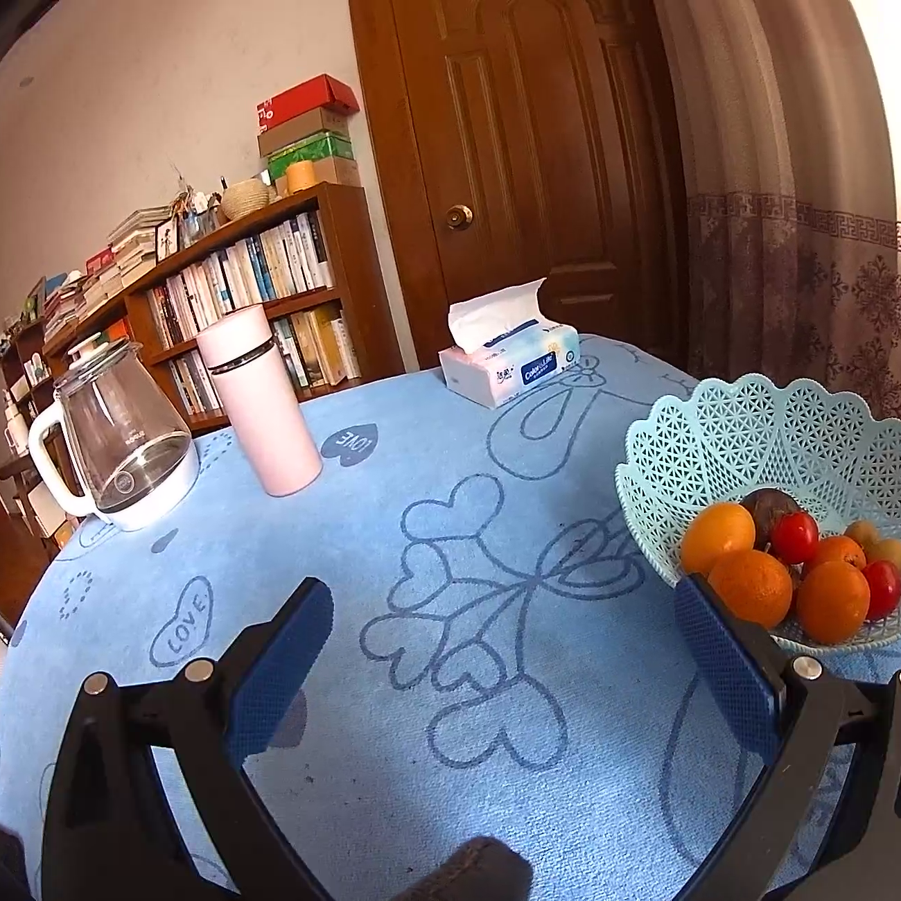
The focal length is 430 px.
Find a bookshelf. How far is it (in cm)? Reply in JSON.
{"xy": [230, 278], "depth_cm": 94.0}
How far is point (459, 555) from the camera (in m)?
0.256
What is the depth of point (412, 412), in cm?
43.6
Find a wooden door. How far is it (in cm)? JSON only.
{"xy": [528, 174], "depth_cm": 93.2}
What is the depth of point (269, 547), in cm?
28.5
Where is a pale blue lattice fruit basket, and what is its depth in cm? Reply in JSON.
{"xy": [784, 430], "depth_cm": 26.0}
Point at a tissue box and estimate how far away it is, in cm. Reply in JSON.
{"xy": [507, 368], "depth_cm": 40.3}
